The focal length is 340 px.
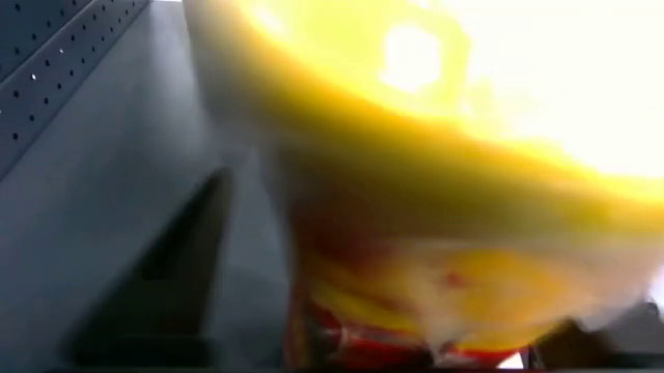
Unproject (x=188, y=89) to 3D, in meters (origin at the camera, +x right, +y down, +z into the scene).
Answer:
(-0.147, -0.108, 0.356)

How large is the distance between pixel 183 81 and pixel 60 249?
211 millimetres

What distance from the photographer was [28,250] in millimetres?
227

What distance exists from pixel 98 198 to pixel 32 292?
74mm

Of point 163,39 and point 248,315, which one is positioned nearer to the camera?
point 248,315

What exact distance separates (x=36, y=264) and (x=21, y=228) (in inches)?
1.42

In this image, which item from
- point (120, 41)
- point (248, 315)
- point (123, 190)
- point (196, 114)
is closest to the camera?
point (248, 315)

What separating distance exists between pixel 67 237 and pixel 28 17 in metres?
0.207

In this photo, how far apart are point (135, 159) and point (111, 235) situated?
76 millimetres

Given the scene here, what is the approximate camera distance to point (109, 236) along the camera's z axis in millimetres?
235

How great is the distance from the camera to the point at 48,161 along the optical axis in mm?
279

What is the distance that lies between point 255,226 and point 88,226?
0.116 metres

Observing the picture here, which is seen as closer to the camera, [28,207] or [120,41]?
[28,207]

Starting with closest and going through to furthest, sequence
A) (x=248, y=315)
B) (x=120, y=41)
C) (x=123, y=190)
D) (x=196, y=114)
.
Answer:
(x=248, y=315) < (x=123, y=190) < (x=196, y=114) < (x=120, y=41)

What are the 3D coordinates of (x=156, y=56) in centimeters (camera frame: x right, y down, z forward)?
(-20.0, -15.9, 39.4)

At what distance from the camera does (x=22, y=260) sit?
223 mm

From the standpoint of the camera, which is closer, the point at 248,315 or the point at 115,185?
the point at 248,315

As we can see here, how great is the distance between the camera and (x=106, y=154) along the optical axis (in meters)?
0.286

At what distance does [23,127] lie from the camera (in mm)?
283

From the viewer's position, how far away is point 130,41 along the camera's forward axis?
0.412m

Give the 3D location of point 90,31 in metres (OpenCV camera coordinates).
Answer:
(-0.260, -0.178, 0.373)

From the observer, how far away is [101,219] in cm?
24.4

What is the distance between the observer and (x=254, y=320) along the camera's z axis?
0.679ft
